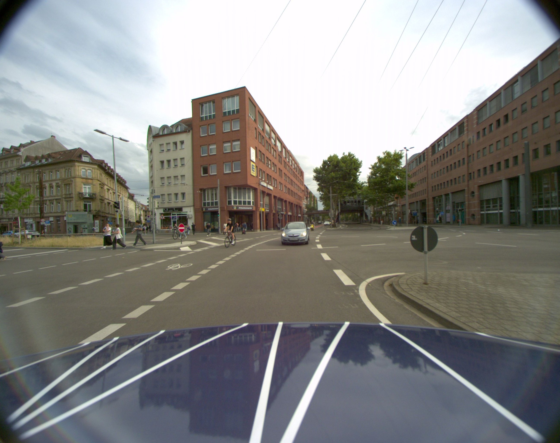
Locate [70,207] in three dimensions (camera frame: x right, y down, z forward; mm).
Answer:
(-44369, -3499, 41489)

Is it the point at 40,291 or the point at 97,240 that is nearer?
the point at 40,291

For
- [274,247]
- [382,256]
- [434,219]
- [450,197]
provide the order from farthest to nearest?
[434,219] > [450,197] > [274,247] > [382,256]

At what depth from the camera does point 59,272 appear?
7.58 meters

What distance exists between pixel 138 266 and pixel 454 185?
174ft

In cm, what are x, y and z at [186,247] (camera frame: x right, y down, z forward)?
(-617, 156, 1290)

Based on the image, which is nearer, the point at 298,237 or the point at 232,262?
the point at 232,262

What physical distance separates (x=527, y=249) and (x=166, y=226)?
40.7 m

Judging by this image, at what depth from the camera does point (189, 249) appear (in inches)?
482

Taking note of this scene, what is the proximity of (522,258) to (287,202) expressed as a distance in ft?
158

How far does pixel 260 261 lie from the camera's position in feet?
27.5

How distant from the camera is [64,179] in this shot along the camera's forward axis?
137 feet

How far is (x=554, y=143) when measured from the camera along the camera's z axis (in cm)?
2166

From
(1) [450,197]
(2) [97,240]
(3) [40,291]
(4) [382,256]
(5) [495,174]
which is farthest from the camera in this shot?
(1) [450,197]

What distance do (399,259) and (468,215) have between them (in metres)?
40.8

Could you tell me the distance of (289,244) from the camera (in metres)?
12.6

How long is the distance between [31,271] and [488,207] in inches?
1973

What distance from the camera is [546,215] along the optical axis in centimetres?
2977

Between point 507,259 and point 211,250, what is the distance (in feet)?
44.4

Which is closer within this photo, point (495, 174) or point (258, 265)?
point (258, 265)

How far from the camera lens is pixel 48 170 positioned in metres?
43.4

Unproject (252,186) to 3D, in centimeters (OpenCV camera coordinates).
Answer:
(-466, -594, 3193)

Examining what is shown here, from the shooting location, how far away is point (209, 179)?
31.7 metres
